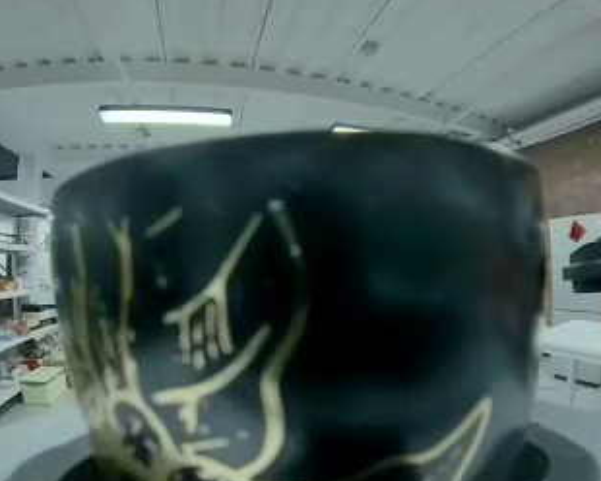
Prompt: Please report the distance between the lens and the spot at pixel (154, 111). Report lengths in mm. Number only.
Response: 2209

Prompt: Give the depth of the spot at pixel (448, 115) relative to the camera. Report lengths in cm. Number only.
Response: 287.2

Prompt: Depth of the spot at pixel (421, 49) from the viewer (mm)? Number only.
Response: 2009

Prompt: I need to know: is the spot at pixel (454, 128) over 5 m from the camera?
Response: no

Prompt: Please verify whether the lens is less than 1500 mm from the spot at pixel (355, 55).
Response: no

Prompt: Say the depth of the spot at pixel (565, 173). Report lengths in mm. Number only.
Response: 2473

